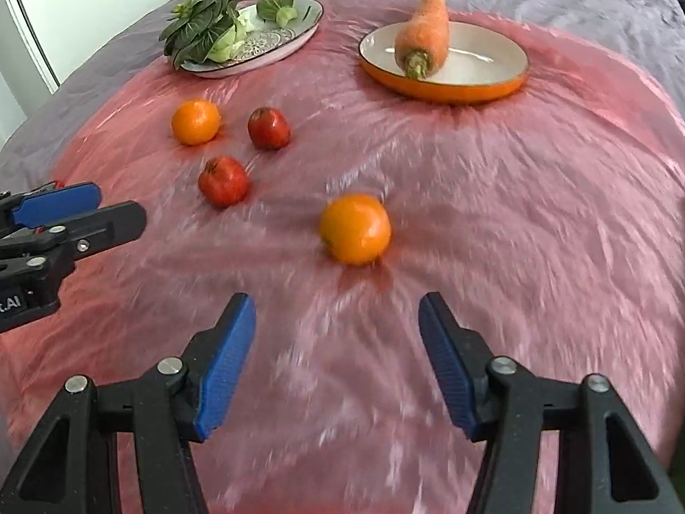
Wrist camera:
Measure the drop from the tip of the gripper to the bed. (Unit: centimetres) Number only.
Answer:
3.1
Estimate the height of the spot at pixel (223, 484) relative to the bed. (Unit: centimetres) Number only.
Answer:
0.0
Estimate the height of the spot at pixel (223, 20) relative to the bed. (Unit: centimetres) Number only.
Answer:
5.3
